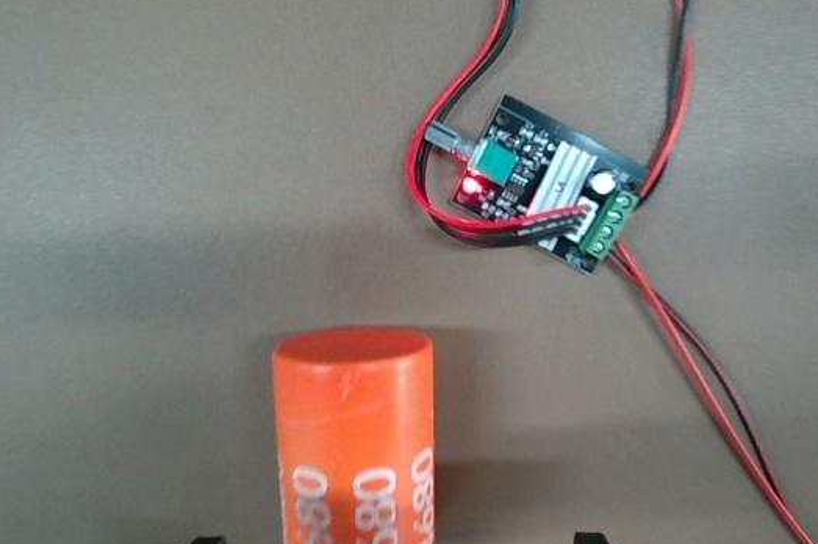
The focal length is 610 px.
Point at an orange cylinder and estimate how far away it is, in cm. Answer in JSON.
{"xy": [354, 480], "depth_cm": 15.7}
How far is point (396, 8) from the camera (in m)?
0.179
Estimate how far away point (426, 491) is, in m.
0.172
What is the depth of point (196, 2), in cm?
18.0
